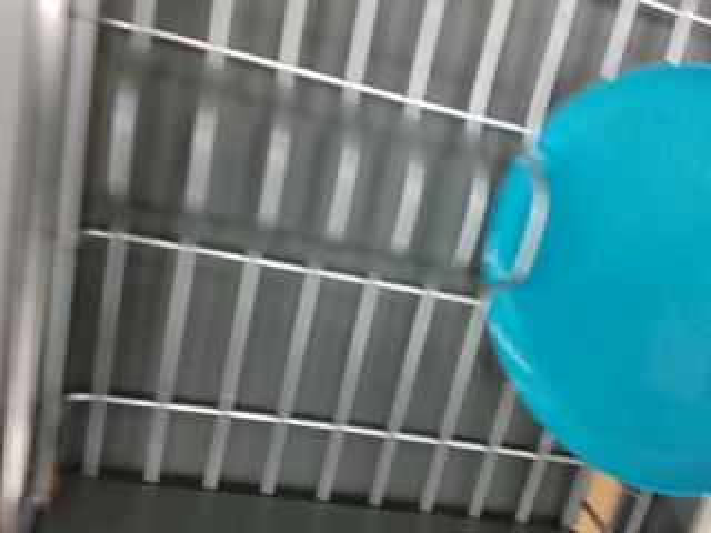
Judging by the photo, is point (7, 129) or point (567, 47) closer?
point (7, 129)

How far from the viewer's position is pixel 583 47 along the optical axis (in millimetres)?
348

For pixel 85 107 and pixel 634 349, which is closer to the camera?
pixel 85 107

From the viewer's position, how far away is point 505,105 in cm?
34.7

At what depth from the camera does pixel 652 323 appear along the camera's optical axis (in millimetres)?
305

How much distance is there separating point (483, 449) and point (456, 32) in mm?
227

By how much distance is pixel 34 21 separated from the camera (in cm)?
22.0

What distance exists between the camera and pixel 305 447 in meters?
0.377

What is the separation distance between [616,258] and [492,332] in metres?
0.075

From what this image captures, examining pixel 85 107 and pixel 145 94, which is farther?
pixel 145 94

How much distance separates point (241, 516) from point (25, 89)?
0.739ft

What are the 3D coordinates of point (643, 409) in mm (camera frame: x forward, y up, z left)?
(304, -64, -123)

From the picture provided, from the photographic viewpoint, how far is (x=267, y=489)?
0.370 m

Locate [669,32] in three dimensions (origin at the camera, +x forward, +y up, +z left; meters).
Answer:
(0.352, 0.120, -0.156)

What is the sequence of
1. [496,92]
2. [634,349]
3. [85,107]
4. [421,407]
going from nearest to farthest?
[85,107] → [634,349] → [496,92] → [421,407]

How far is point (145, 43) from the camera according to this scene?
30.2cm

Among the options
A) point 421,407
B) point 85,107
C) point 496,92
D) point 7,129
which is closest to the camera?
point 7,129

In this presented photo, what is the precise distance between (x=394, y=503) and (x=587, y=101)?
0.790 feet

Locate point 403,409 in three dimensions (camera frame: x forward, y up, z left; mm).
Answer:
(372, -79, -20)

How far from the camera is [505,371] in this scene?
0.385 meters

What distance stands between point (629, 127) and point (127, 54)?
0.741 ft

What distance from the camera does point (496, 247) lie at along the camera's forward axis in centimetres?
35.1

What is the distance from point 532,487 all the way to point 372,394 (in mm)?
116
